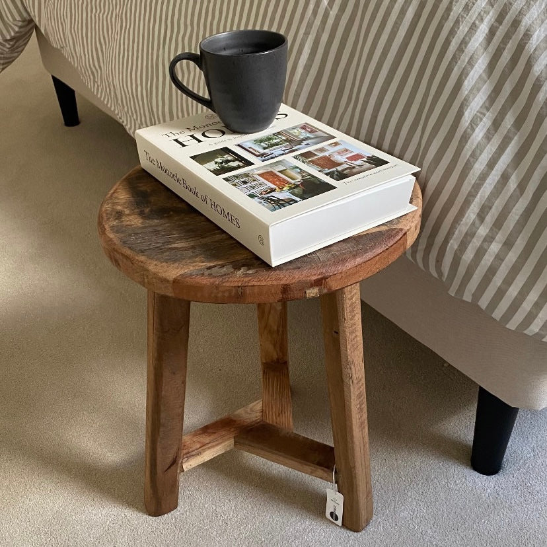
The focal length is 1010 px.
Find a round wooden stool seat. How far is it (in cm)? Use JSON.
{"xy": [222, 259], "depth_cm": 106.3}
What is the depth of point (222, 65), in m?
1.128
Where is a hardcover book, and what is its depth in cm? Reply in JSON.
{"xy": [278, 180], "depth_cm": 109.6}
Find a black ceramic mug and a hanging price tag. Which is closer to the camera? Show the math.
Black ceramic mug: at (240, 77), depth ≈ 113.5 cm
Hanging price tag: at (334, 503), depth ≈ 131.5 cm
Compare the depths: 113.5 < 131.5
Closer to the camera: black ceramic mug
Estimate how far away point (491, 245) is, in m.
1.153
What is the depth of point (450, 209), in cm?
118.0
